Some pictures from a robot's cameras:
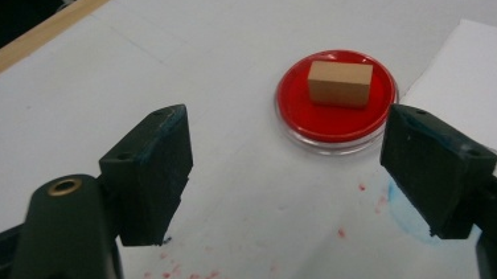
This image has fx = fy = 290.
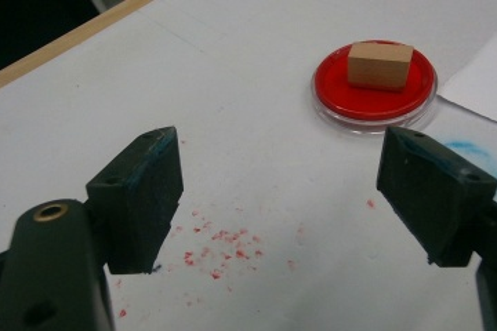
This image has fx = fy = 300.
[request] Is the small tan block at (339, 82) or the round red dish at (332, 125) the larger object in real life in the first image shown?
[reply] The round red dish
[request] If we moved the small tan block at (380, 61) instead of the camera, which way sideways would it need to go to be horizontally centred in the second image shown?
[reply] Left
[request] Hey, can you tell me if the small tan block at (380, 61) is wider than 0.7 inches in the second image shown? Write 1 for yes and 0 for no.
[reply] 1
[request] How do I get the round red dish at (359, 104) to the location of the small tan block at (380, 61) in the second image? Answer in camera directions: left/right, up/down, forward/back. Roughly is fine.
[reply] 0 inches right, 1 inch up, 0 inches back
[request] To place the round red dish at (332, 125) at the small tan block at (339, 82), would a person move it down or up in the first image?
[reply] Up
